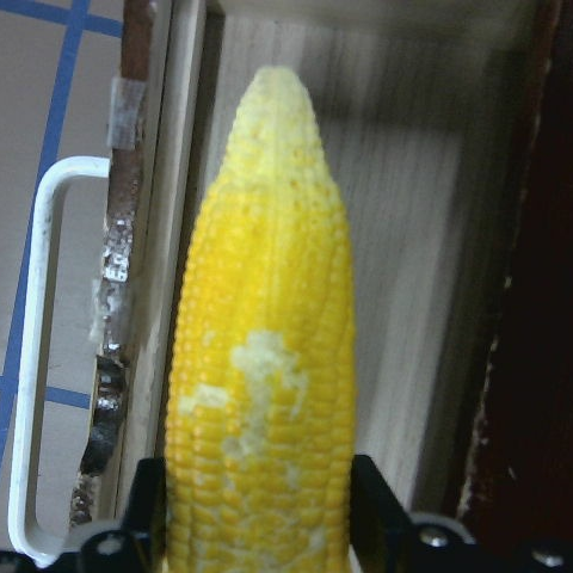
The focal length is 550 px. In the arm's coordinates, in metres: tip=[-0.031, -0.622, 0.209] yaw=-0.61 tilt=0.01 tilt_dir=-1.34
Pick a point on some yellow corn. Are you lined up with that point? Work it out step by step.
Yellow corn: pixel (260, 414)
Going straight down, the gripper lands at: (252, 486)
Offset right in the image ≈ 0.000 m
Offset up in the image ≈ 0.032 m
Image right, in the arm's axes = (cos(yaw), sin(yaw)) = (cos(-0.61), sin(-0.61)) = (0.820, -0.573)
Image up, in the arm's axes = (-sin(yaw), cos(yaw)) = (0.573, 0.820)
Move = offset right * image right + offset up * image up = 0.000 * (0.820, -0.573) + 0.032 * (0.573, 0.820) = (0.018, 0.026) m
Goal = tip + move = (-0.031, -0.622) + (0.018, 0.026) = (-0.013, -0.596) m
Distance to move = sqrt(0.018^2 + 0.026^2) = 0.032 m
Lined up (within 0.02 m)? 0.032 >= 0.02, so no
